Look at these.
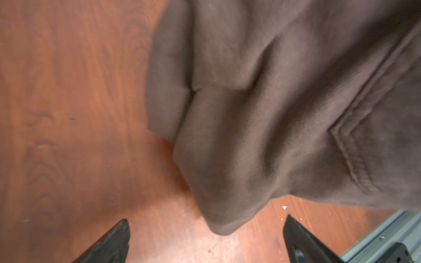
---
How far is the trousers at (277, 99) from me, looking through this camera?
9.5 cm.

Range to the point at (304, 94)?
9.1 cm.

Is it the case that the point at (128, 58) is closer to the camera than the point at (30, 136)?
No.

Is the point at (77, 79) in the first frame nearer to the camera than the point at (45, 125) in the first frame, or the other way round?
The point at (45, 125) in the first frame.

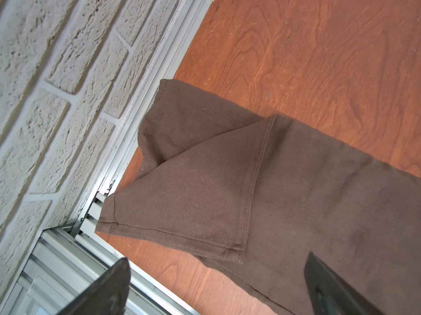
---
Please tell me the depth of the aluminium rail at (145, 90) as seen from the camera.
36.3 cm.

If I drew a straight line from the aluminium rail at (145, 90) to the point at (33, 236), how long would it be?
30.1 cm.

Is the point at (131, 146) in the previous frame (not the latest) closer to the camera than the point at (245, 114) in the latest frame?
Yes.

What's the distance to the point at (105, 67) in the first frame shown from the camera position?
23.8 cm.

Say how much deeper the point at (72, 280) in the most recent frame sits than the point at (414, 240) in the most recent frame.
8.5 cm.

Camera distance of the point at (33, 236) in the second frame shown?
30.2 cm.

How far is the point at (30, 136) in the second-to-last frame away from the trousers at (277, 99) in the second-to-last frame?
26.8 cm.

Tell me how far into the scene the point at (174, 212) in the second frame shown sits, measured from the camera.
26.5 cm.

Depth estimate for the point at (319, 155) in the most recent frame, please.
24.0 cm.

